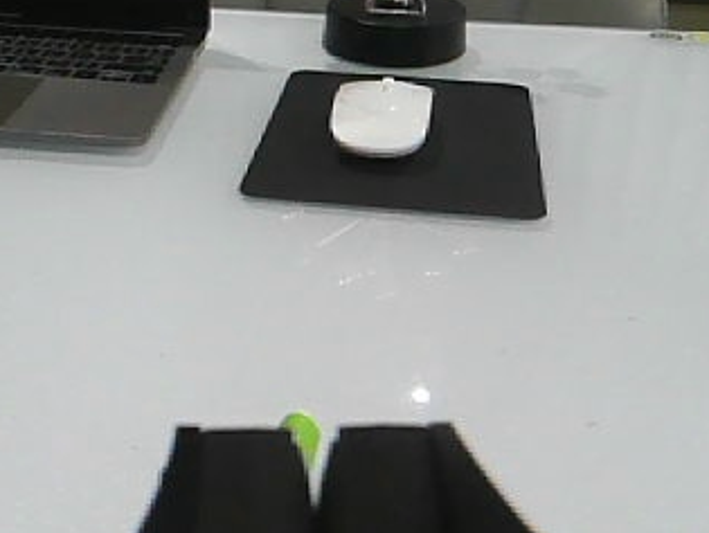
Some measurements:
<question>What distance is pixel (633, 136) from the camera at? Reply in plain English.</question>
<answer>Looks like 68.7 centimetres.</answer>
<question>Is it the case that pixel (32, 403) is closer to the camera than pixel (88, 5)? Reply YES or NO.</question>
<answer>YES.</answer>
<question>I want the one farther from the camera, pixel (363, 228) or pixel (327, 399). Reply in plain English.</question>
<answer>Pixel (363, 228) is deeper.</answer>
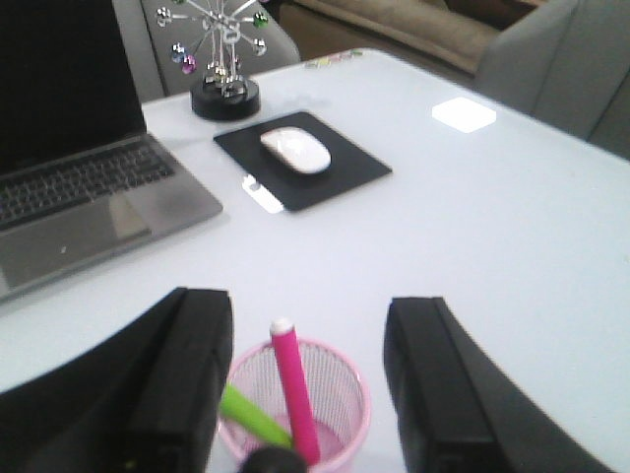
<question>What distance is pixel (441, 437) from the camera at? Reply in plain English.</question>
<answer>Looks like 7.4 centimetres.</answer>
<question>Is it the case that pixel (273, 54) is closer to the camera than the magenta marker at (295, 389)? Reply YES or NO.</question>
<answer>NO.</answer>
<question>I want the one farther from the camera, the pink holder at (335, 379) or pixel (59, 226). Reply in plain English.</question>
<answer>Pixel (59, 226) is deeper.</answer>
